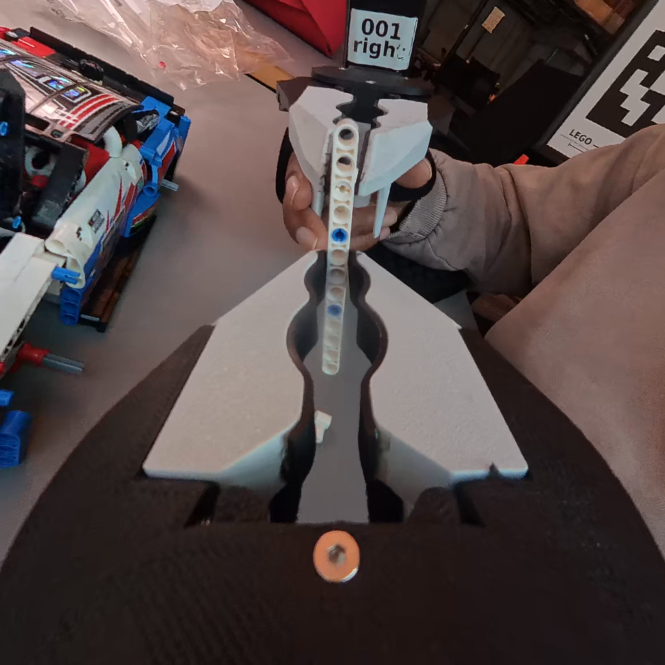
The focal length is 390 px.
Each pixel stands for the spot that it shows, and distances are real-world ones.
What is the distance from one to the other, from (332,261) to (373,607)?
0.10 meters

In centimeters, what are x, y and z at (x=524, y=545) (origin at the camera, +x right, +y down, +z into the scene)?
(2.7, 2.9, 5.8)

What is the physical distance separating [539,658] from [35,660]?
54 mm

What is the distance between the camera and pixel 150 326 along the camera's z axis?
20.2 cm

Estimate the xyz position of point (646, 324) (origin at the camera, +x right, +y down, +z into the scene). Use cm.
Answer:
(19.1, -0.7, 23.2)

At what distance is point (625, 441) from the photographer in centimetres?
21.9

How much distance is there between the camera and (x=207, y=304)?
23.0cm

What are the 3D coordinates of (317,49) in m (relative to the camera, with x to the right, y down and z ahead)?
(-0.035, -0.679, 0.849)

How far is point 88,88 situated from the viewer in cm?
18.4

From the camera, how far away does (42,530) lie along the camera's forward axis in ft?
0.20

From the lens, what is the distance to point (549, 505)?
62mm

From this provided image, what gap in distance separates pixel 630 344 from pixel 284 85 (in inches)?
9.86

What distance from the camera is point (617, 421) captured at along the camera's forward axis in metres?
0.23

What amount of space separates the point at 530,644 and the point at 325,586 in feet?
0.08

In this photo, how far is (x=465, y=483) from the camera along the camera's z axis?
0.07 meters

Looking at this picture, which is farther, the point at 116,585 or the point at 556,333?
the point at 556,333

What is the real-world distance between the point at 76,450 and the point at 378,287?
0.08 metres

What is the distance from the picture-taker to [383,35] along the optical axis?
8.39 inches
